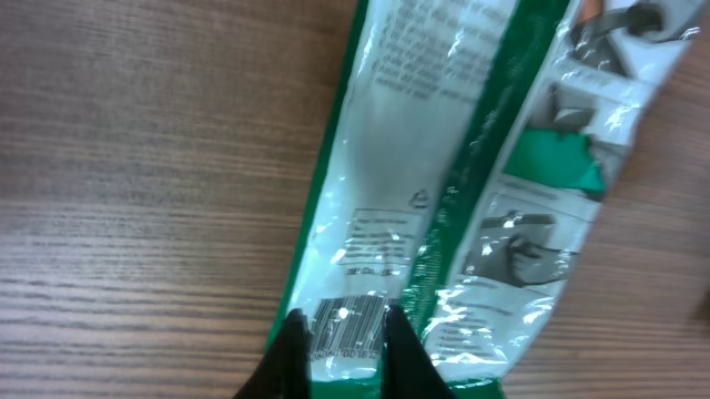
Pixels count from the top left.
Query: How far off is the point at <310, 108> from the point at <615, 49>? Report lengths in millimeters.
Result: 114 mm
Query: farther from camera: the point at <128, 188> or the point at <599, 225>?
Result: The point at <599, 225>
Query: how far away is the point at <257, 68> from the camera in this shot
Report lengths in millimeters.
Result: 118 mm
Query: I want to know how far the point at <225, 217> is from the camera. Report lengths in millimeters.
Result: 133 mm
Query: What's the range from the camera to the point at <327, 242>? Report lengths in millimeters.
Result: 126 mm
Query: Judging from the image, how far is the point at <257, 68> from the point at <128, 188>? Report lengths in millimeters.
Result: 60 mm
